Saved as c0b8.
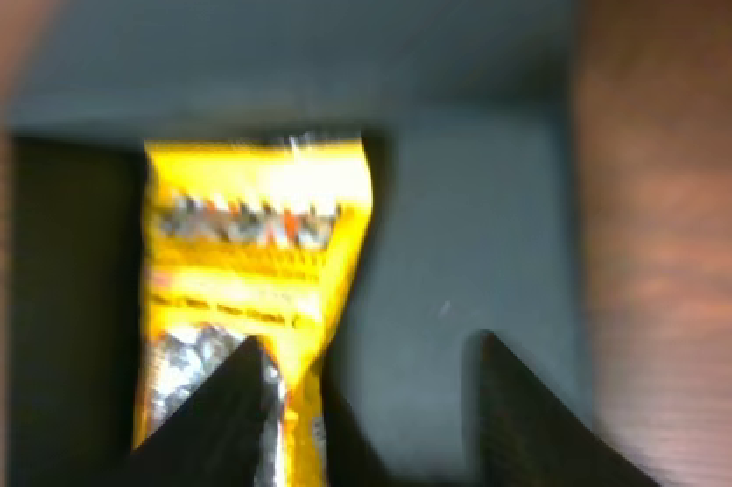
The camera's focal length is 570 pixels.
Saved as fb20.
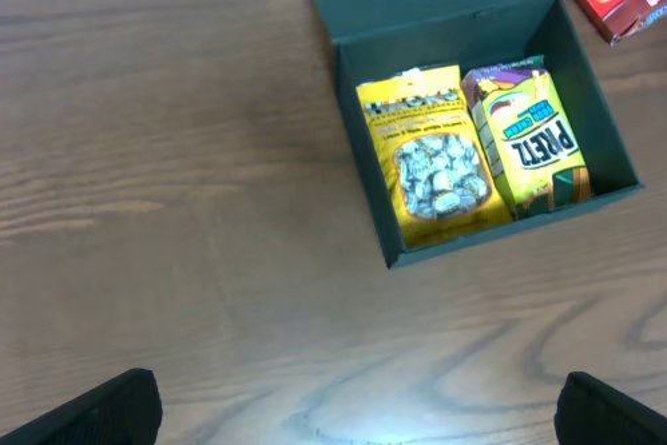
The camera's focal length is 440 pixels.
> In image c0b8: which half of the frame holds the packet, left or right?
Left.
